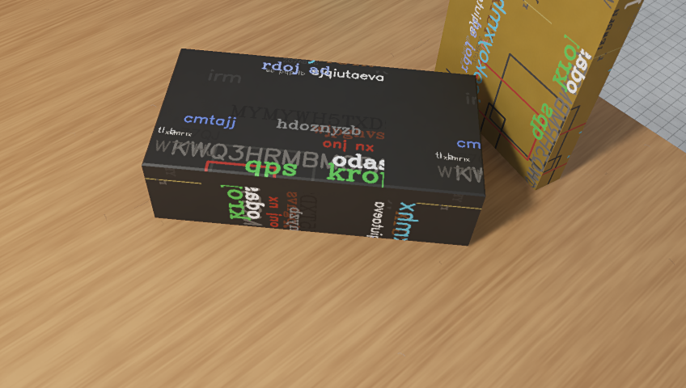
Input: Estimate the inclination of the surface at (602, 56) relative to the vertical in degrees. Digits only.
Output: 0
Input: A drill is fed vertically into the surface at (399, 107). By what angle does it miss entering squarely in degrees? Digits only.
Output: 0
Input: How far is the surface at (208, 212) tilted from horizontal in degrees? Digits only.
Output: 90
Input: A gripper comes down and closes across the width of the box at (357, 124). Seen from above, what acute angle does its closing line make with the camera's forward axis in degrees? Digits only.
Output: 4
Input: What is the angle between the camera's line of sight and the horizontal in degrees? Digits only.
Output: 51
